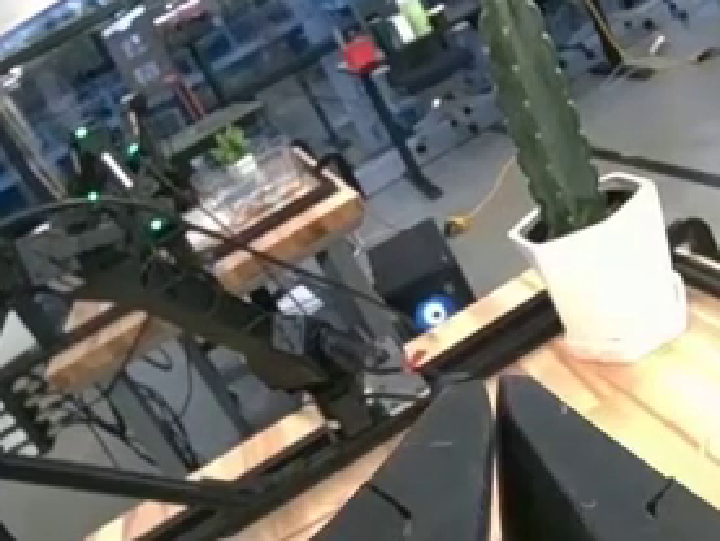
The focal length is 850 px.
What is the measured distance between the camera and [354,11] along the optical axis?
4758 millimetres

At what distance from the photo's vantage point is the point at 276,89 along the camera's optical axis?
4814mm

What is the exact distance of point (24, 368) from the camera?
6.319 feet

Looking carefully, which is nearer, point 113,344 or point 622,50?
point 113,344

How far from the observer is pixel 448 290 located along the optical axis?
2308 millimetres

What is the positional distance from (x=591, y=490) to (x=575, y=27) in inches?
203.08

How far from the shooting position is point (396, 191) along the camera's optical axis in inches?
184.03

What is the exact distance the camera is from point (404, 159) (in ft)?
15.300

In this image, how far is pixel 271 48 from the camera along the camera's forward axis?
4791 mm

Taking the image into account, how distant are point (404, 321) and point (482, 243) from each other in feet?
4.159

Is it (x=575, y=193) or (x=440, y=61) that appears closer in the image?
(x=575, y=193)

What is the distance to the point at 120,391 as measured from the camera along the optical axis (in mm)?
2040

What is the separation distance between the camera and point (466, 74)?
4813 mm

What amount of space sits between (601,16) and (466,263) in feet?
6.991

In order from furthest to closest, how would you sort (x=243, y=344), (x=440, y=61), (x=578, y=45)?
(x=578, y=45), (x=440, y=61), (x=243, y=344)

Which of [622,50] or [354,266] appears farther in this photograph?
[622,50]

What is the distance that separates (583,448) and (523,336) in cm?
83.9

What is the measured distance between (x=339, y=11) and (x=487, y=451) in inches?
194.90

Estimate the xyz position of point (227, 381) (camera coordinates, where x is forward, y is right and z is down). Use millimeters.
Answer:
(3249, -492, 417)

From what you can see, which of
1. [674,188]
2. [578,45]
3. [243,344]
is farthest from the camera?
[578,45]

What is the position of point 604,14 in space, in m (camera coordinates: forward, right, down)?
(4.865, 1.440, -1.503)

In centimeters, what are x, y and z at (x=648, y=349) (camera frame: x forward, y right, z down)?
(77.5, 27.1, 7.4)

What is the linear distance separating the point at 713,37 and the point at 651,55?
0.341 metres
